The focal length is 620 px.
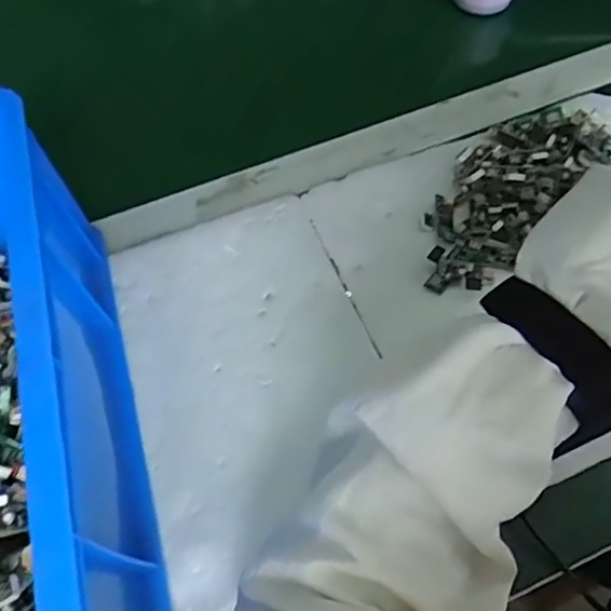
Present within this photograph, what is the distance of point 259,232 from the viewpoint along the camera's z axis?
0.431 m

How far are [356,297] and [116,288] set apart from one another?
0.533ft

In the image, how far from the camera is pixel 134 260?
1.408 ft

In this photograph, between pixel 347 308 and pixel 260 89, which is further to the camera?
pixel 260 89

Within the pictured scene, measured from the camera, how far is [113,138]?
3.423 feet

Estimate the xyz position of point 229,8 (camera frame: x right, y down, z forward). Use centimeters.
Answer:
(-9.1, -35.4, 72.4)

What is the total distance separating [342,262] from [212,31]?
0.505 m

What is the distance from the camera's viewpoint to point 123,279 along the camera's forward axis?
42.2 centimetres

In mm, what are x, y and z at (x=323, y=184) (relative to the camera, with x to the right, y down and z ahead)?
(13, -91, 459)

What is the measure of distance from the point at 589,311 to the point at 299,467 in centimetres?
18.2

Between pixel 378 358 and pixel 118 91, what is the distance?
76.1 centimetres

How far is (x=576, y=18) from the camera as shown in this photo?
576 mm

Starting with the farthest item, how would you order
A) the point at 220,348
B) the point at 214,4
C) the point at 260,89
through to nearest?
the point at 260,89
the point at 214,4
the point at 220,348

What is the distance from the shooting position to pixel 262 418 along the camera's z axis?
0.368m

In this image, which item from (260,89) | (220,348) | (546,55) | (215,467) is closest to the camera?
(215,467)

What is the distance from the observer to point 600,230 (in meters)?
0.247

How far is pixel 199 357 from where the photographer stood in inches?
15.37

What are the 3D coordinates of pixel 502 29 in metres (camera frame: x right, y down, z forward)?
(0.187, -0.262, 0.575)

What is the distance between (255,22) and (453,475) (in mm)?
648

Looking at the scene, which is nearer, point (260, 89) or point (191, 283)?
point (191, 283)

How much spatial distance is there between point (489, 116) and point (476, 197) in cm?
10.3

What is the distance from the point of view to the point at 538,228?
0.275 meters

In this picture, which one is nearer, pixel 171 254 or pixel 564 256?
pixel 564 256
